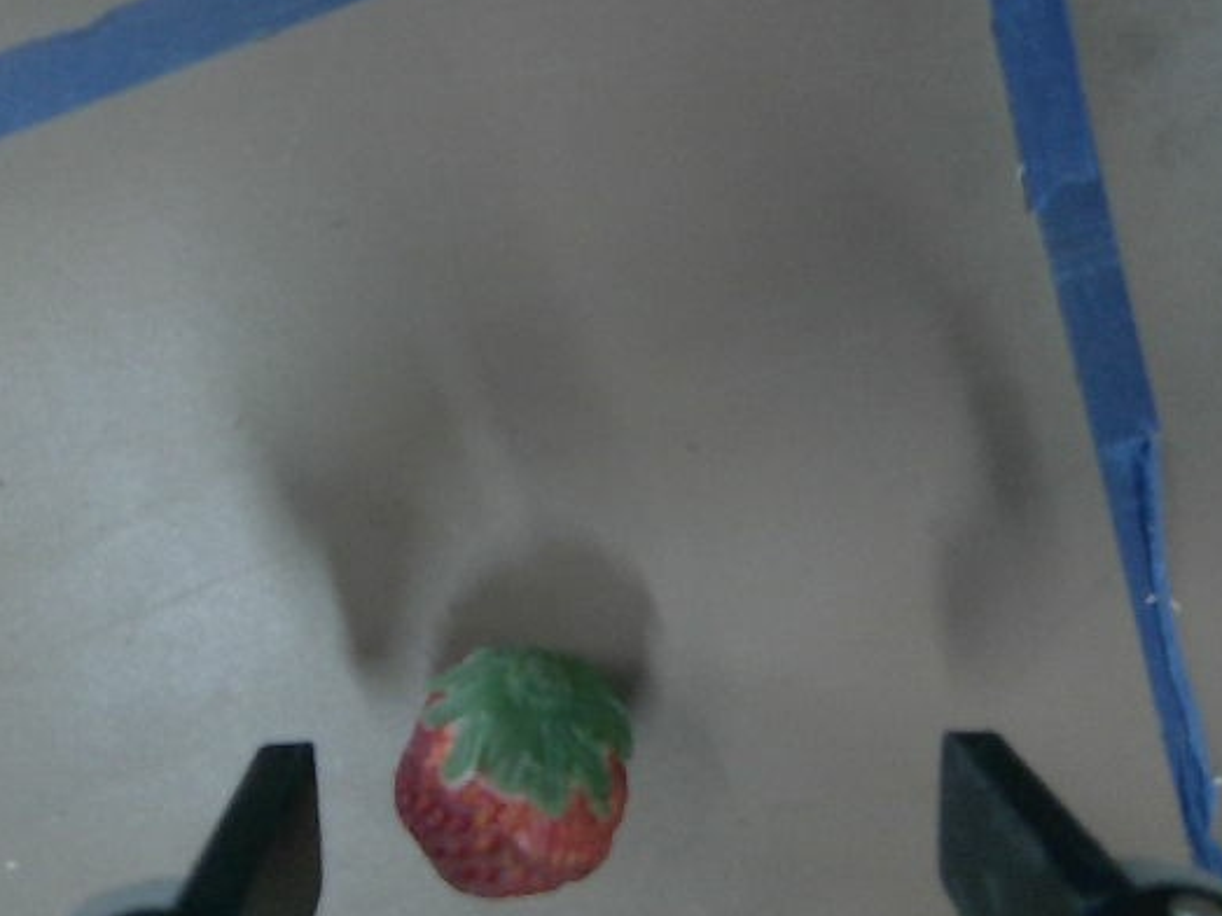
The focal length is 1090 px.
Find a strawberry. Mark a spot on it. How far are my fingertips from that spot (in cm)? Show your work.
Where the fingertips would meet: at (623, 768), depth: about 16.0 cm
Strawberry: at (515, 760), depth: about 14.1 cm
Ahead = object depth - fingertip depth = 14.1 - 16.0 = -1.9 cm
Right of the fingertips: about -1.6 cm
Down from the fingertips: about -0.8 cm
Total distance = sqrt(ahead^2 + right^2 + down^2) = sqrt((-1.9)^2 + (-1.6)^2 + (-0.8)^2) = 2.6 cm
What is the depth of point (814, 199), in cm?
15.1
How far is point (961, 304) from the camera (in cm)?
15.5
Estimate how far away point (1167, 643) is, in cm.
16.9
